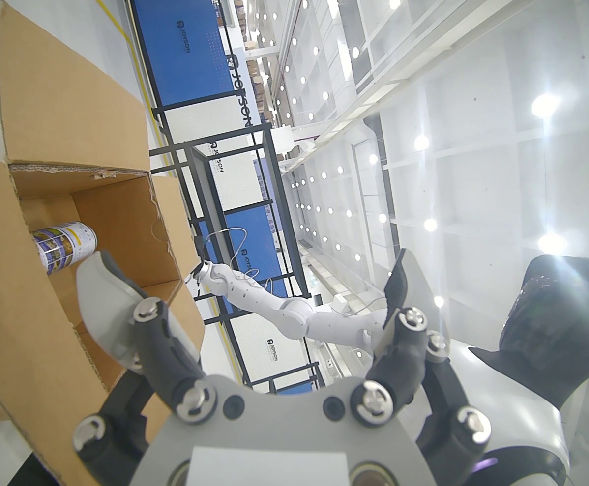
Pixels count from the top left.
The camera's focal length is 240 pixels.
Tell me the distance from the camera to the can at (64, 245). Use feet. A rough figure will do. Format: JSON
Answer: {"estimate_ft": 1}
Is the box at (108, 209) or the spot at (477, 325) the nearer one? Format: JSON
Answer: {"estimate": "box at (108, 209)"}
Tell me the distance between the box at (108, 209) and the spot at (446, 268). Use feet. A rough figure will do. Format: JSON
Answer: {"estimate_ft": 18}
Please report the distance between the lens and the spot at (168, 54). Use feet. A rough figure will do. Format: JSON
Answer: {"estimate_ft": 8}
Camera-to-spot at (446, 268) range? Use feet. A rough figure will do. Format: JSON
Answer: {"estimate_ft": 15}
